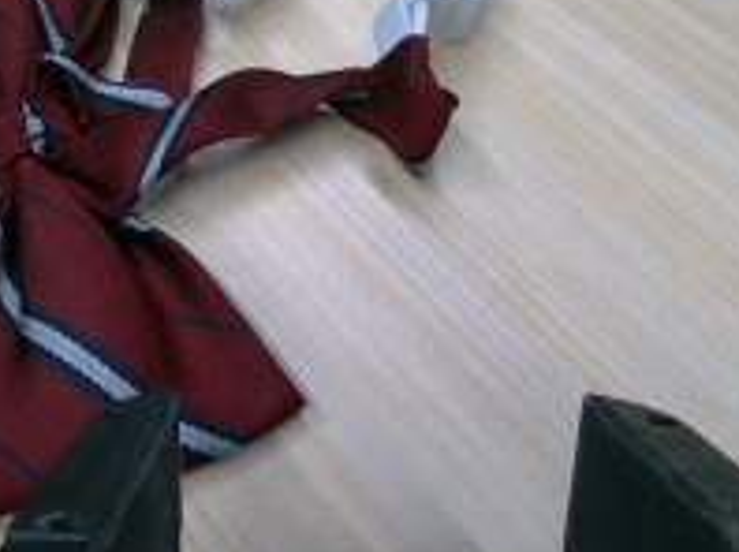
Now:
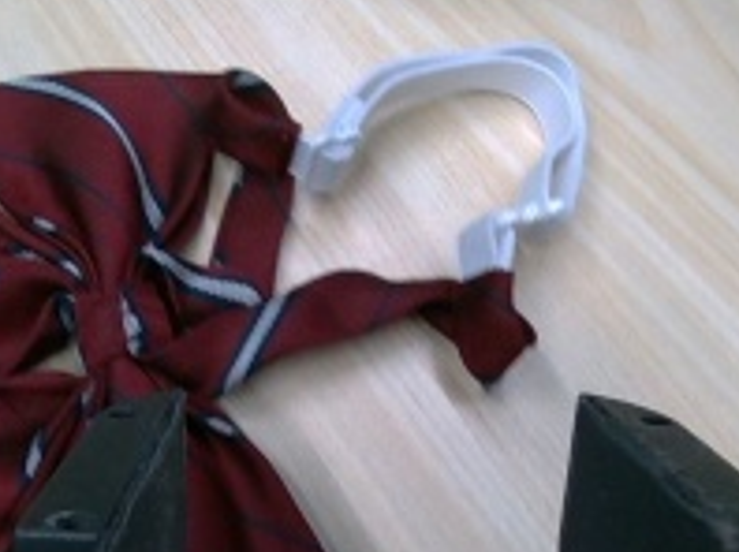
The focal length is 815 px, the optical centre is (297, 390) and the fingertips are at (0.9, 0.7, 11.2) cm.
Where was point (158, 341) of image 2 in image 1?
[63, 140]
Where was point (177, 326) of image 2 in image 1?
[83, 127]
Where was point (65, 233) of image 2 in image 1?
out of view
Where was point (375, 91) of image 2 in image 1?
out of view
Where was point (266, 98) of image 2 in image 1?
out of view
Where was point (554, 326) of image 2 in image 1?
[480, 110]
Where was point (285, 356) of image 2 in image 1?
[198, 150]
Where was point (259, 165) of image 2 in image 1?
out of view
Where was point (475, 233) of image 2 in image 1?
[385, 14]
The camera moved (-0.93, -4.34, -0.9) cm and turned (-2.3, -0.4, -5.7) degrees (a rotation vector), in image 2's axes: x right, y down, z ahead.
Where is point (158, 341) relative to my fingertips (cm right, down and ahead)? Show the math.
In image 1: (63, 140)
Lens distortion: small
Without the rotation = (63, 140) rotated by (2.3, 0.4, 5.7) degrees = (94, 82)
Shift in y = 82 - 341 = -259 px
Pixels from centre = 82 - 390 = -308 px
Depth = (focal length * move down - pixels from centre * move ahead) / shift = (815 * (-4.34) - (-308) * (-0.9)) / (-259) = (-3537.1 - 277.2) / (-259) = -3814.3 / (-259) = 14.7 cm
Right of the camera = (x - centre x) * depth / focal length = (158 - 297) * 14.7 / 815 = -2.5 cm
Down from the camera = (y - centre y) * depth / focal length = (341 - 390) * 14.7 / 815 = -0.9 cm
Offset = (right, down, depth) - fingertips = (-2.5, -0.9, 14.7) - (0.9, 0.7, 11.2) = (-3.4, -1.6, 3.5) cm
Would closing now pinch that exact spot? no
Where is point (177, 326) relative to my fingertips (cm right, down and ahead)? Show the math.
In image 1: (83, 127)
Lens distortion: small
Without the rotation = (83, 127) rotated by (2.3, 0.4, 5.7) degrees = (115, 71)
Shift in y = 71 - 326 = -255 px
Pixels from centre = 71 - 390 = -319 px
Depth = (focal length * move down - pixels from centre * move ahead) / shift = (815 * (-4.34) - (-319) * (-0.9)) / (-255) = (-3537.1 - 287.1) / (-255) = -3824.2 / (-255) = 15.0 cm
Right of the camera = (x - centre x) * depth / focal length = (177 - 297) * 15.0 / 815 = -2.2 cm
Down from the camera = (y - centre y) * depth / focal length = (326 - 390) * 15.0 / 815 = -1.2 cm
Offset = (right, down, depth) - fingertips = (-2.2, -1.2, 15.0) - (0.9, 0.7, 11.2) = (-3.1, -1.9, 3.8) cm
Would closing now pinch that exact spot? no
